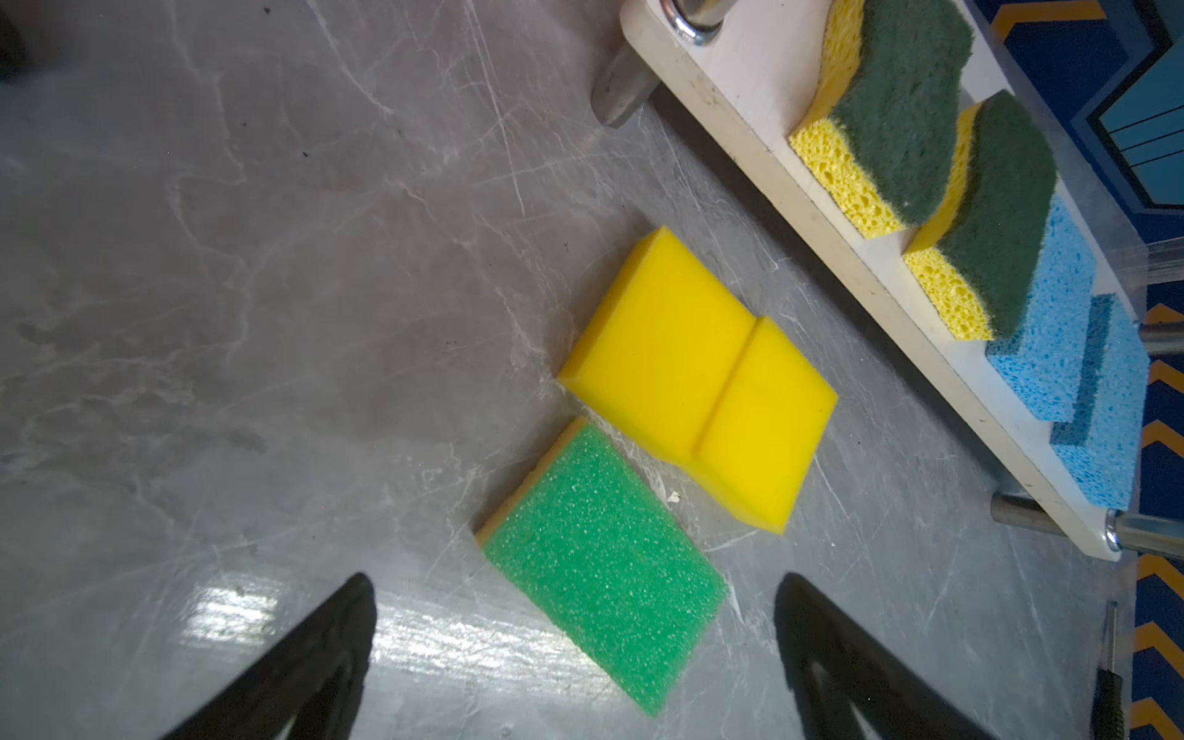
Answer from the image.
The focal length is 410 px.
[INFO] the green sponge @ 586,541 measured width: 6.8 cm.
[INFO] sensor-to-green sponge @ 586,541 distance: 18.2 cm.
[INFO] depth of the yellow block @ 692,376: 20.4 cm.
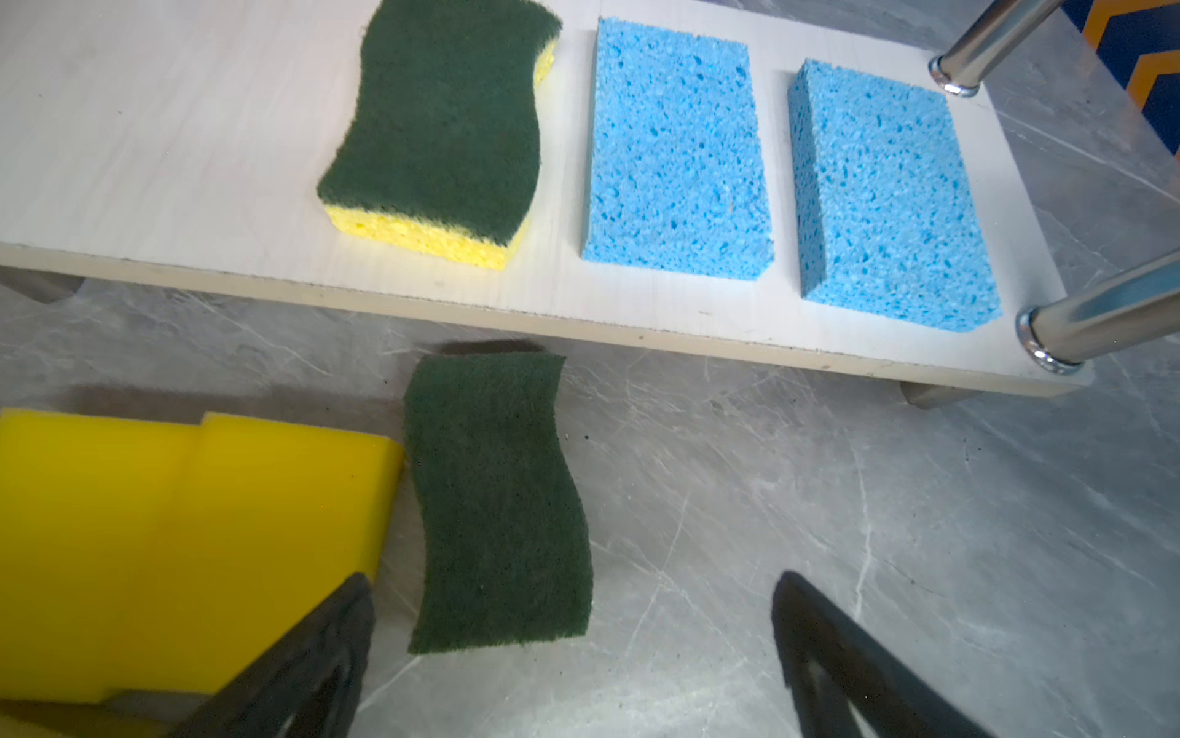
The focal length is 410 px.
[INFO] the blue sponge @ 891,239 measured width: 7.9 cm.
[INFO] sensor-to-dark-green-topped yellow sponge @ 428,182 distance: 14.0 cm.
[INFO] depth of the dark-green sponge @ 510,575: 16.3 cm.
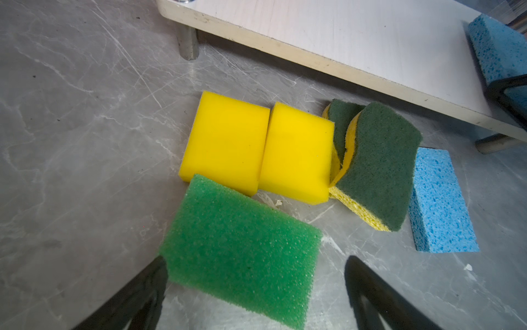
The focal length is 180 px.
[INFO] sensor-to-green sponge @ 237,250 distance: 13.5 cm.
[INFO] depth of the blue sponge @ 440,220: 22.0 cm.
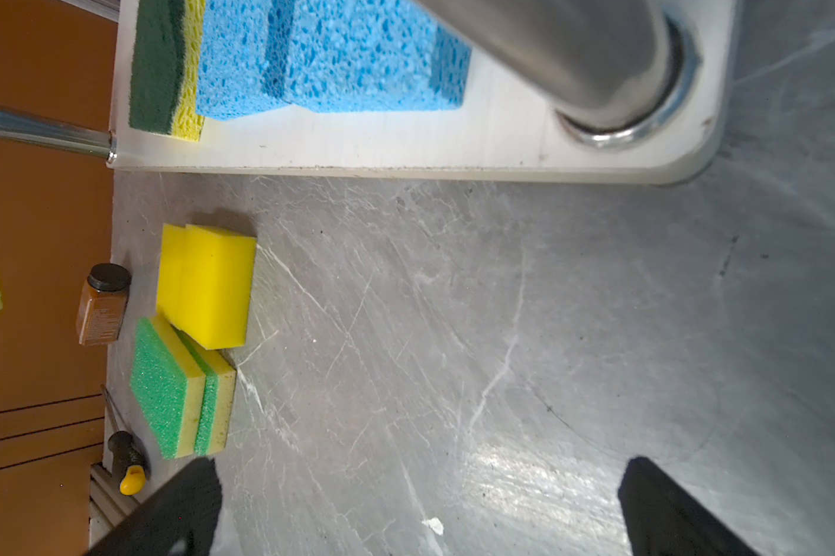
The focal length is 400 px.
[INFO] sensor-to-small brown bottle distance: 52.3 cm.
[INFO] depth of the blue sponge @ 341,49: 13.3 cm.
